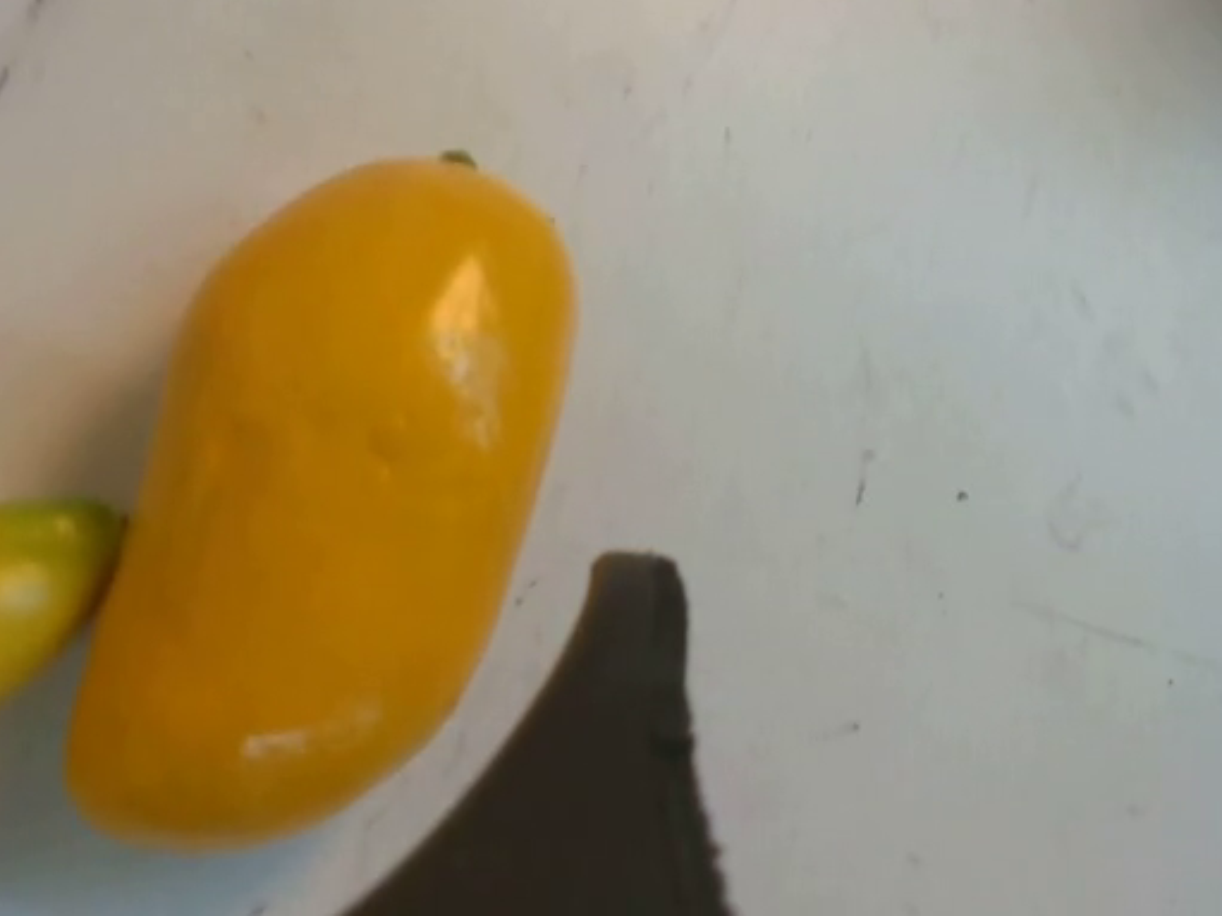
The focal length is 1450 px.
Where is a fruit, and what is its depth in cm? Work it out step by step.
Location: (362, 400)
Opposite edges: (234, 846), (430, 161)
Size in pixels = sqrt((430 - 234)**2 + (846 - 161)**2) = 712 px
True size ~ 11.1 cm
Depth = focal length * true size / size in pixels = 1450 * 11.1 / 712 = 22.6 cm
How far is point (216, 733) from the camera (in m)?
0.207
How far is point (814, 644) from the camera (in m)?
0.305
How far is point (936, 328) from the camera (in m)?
0.324
